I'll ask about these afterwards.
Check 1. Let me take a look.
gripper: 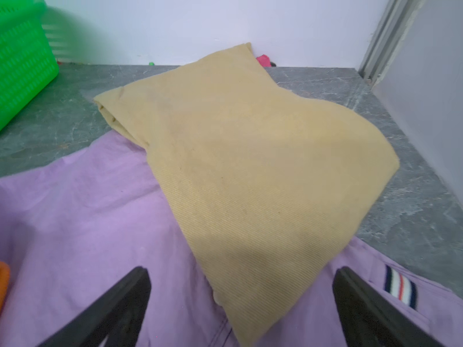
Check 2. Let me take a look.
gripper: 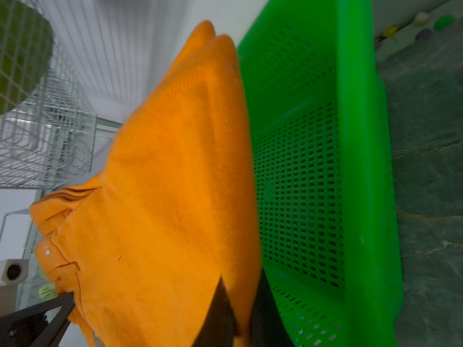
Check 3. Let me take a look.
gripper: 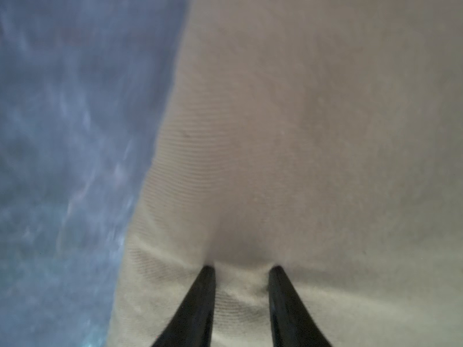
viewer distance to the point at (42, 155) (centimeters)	8.4
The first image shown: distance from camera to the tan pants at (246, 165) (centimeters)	19.3
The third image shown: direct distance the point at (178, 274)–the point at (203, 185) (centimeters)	4.6
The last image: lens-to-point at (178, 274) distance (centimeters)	9.8
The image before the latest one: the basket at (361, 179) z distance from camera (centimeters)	7.9
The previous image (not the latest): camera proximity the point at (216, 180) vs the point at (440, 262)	point at (216, 180)
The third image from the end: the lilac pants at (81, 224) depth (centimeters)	17.6
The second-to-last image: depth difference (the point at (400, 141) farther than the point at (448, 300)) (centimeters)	3.0
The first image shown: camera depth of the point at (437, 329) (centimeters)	14.0
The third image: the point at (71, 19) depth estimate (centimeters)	6.7
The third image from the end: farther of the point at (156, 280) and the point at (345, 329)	point at (156, 280)
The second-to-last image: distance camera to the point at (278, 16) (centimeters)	13.5
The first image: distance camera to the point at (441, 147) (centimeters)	28.1
